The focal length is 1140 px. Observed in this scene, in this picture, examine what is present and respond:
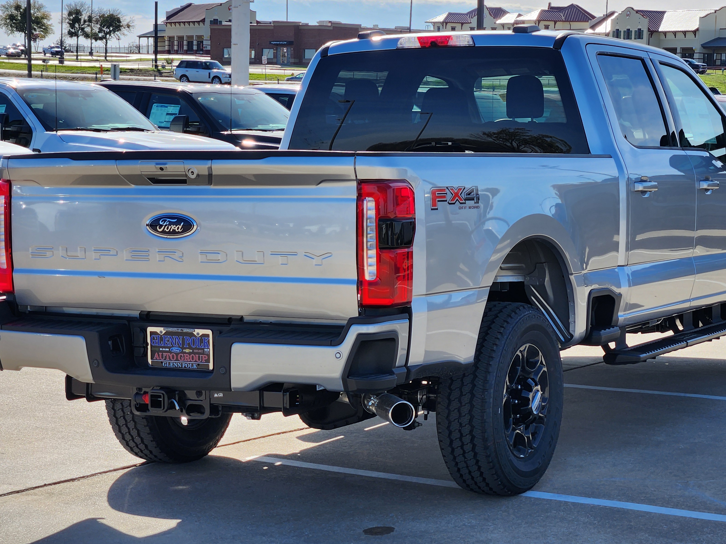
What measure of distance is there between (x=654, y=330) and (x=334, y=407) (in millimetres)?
2986

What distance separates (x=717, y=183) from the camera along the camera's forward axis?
700 centimetres

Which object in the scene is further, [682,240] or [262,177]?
[682,240]

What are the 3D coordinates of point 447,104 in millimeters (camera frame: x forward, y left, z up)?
(6219, -462, 920)

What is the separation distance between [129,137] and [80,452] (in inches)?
275

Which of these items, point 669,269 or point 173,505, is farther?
point 669,269

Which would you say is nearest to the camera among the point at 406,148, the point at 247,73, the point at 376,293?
the point at 376,293

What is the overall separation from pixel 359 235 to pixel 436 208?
1.27 feet

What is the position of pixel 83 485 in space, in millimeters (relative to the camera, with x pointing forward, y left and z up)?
(5517, 1343, -1026)

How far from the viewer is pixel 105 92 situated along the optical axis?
13892mm

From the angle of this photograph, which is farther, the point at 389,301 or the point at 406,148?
the point at 406,148

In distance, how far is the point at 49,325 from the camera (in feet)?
16.1

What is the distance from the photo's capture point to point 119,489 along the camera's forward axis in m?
5.47

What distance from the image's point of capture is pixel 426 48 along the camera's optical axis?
635 centimetres

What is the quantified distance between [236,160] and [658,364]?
524 centimetres

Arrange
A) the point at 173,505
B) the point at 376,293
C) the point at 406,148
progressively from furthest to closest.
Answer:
the point at 406,148, the point at 173,505, the point at 376,293

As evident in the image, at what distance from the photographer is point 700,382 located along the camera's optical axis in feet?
26.2

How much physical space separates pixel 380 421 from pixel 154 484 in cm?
173

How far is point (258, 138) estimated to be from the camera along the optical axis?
47.2ft

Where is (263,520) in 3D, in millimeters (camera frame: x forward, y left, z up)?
(4968, 434, -1080)

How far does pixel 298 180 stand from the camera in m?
4.39

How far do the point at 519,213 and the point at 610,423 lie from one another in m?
2.13

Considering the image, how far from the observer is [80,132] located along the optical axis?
12614 millimetres
